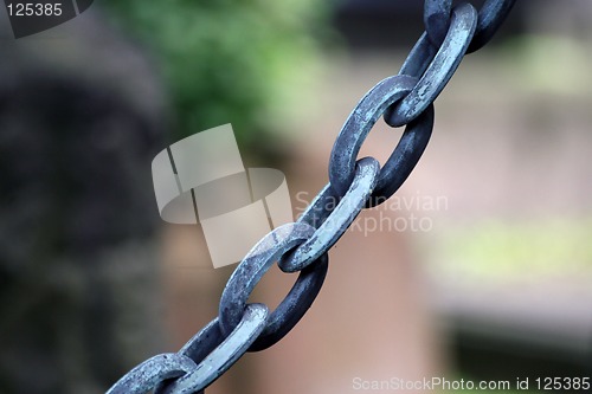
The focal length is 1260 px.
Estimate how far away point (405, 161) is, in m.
0.482
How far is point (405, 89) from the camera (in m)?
0.481
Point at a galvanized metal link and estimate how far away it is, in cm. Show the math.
Position in the image: (361, 131)
Edge pixels: (341, 194), (411, 77)
Apparent size = sqrt((411 - 341)^2 + (194 - 77)^2) = 136 px
Physical size ≈ 5.2 cm
Distance = focal length * physical size / apparent size = 1260 * 5.2 / 136 = 48.2 cm
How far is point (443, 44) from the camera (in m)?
0.481
